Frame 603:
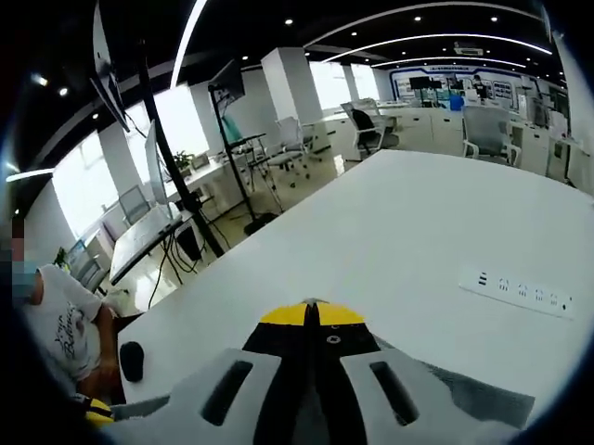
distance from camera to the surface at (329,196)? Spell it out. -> twenty-two inches
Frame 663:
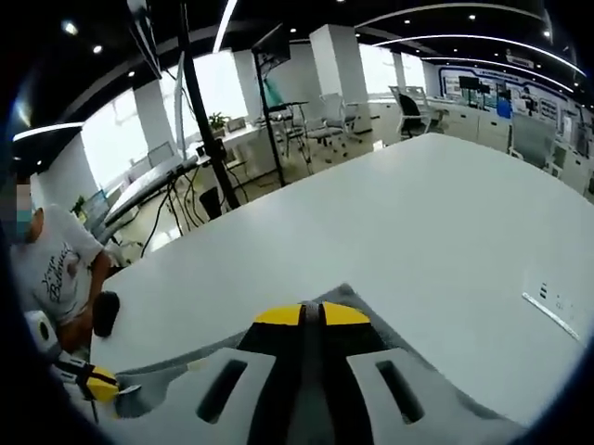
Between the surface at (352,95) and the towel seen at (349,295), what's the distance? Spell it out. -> one hundred sixty-nine inches
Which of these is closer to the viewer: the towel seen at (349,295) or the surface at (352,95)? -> the towel seen at (349,295)
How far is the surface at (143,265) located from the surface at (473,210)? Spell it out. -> twenty-four inches
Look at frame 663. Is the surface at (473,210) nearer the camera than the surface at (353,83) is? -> yes
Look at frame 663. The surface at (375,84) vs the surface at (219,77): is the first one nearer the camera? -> no
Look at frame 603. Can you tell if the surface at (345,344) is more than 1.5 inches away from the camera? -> yes
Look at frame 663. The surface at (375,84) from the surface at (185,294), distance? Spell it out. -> two hundred nineteen inches
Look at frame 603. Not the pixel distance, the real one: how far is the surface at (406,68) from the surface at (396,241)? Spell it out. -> two hundred eighty-four inches
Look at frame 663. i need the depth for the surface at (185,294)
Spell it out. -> eight inches
